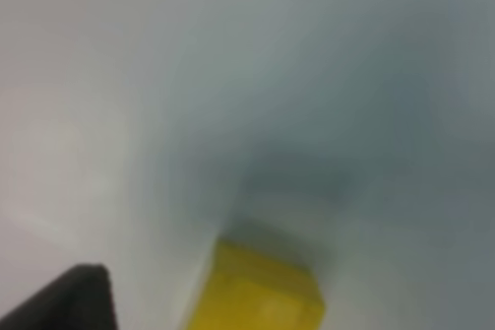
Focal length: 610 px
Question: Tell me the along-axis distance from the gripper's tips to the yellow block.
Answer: 58 millimeters

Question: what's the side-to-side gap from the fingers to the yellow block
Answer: 22 millimeters left

